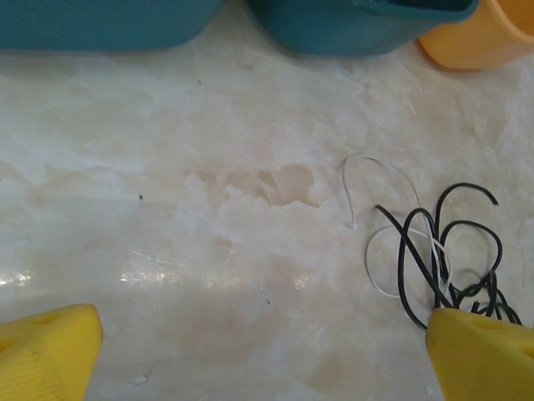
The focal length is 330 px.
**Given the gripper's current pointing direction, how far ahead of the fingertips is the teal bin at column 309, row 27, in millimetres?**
141 mm.

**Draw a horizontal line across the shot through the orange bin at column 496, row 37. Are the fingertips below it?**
Yes.

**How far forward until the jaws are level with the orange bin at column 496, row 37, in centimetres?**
20.6 cm.

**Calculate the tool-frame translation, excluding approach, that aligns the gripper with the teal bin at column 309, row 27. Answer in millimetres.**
25 mm to the right; 80 mm up.

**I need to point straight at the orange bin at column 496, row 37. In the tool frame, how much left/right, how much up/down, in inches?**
6.8 in to the right; 3.0 in up.

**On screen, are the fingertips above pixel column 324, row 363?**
Yes.

